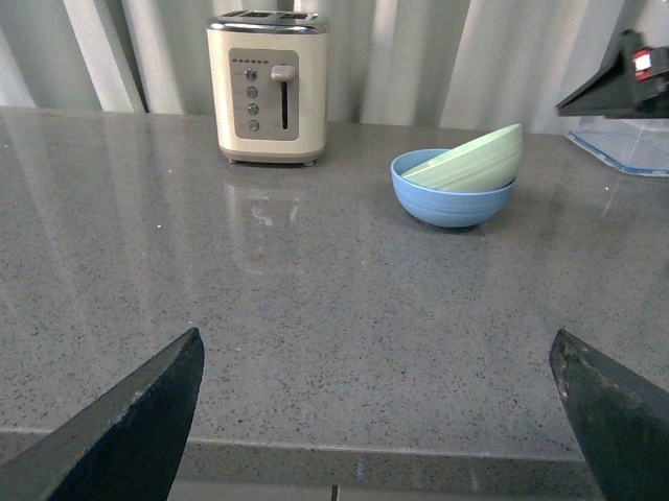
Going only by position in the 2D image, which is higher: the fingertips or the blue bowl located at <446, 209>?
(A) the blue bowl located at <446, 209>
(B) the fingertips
A
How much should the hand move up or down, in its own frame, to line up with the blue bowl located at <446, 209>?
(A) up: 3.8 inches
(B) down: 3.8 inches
B
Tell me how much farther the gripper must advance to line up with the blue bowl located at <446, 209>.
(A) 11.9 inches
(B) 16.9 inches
A
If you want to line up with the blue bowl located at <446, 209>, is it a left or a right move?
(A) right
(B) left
A
